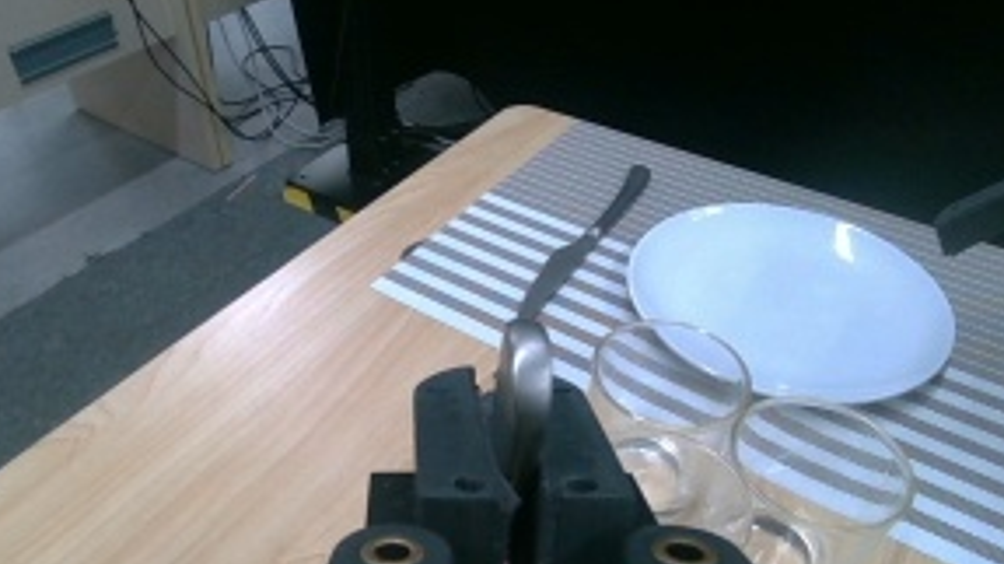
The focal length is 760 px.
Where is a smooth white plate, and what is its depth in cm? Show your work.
Position in the image: (830, 313)
Edges: (632, 286), (952, 317)
Size in pixels = √((952 − 632)² + (317 − 286)²) = 321 px
True size ≈ 19.9 cm
Depth = focal length × true size ÷ size in pixels = 760 × 19.9 ÷ 321 = 47.1 cm
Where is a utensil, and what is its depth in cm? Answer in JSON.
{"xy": [564, 257], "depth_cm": 55.1}
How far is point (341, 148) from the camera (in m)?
1.812
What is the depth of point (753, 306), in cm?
50.8
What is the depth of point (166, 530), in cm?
40.2
